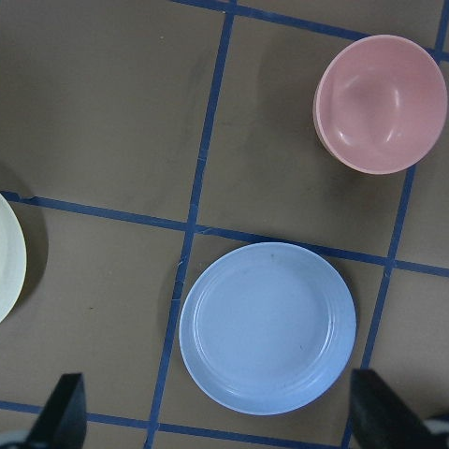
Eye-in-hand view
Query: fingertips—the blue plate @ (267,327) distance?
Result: 366mm
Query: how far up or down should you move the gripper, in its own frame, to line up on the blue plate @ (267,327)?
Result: down: 102mm
